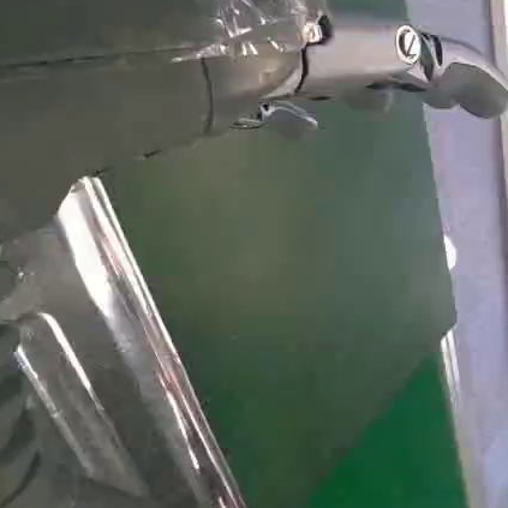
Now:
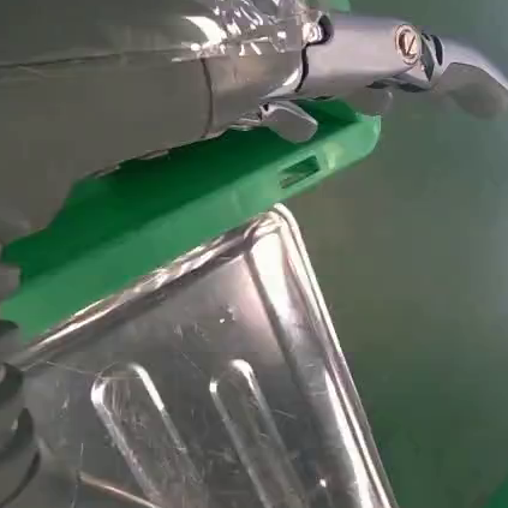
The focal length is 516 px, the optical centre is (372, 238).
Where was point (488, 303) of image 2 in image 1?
[348, 270]
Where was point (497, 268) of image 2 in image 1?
[360, 237]
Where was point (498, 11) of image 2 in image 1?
out of view
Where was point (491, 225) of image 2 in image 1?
[354, 196]
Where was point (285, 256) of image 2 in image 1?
[89, 214]
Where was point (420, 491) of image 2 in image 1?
[270, 442]
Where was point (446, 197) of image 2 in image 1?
[303, 168]
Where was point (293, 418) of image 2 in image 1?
[103, 367]
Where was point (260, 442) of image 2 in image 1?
[65, 388]
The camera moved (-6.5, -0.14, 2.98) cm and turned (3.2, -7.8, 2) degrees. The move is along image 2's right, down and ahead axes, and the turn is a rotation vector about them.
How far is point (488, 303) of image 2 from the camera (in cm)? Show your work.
In image 1: (348, 270)
Lens distortion: small
With the camera's turn undone = (348, 270) rotated by (-3.2, 7.8, -2) degrees = (420, 299)
Disparity in x = 420 − 488 = -68 px
Pixels from centre = 420 − 372 = 48 px
Depth = (focal length × move right − pixels from centre × move ahead) ÷ disparity = (516 × (-6.5) − 48 × 2.98) ÷ (-68) = (-3354 − 143.04) ÷ (-68) = -3497.04 ÷ (-68) = 51.4 cm
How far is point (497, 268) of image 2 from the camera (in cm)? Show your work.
In image 1: (360, 237)
Lens distortion: small
With the camera's turn undone = (360, 237) rotated by (-3.2, 7.8, -2) degrees = (431, 265)
Disparity in x = 431 − 497 = -66 px
Pixels from centre = 431 − 372 = 59 px
Depth = (focal length × move right − pixels from centre × move ahead) ÷ disparity = (516 × (-6.5) − 59 × 2.98) ÷ (-66) = (-3354 − 175.82) ÷ (-66) = -3529.82 ÷ (-66) = 53.5 cm
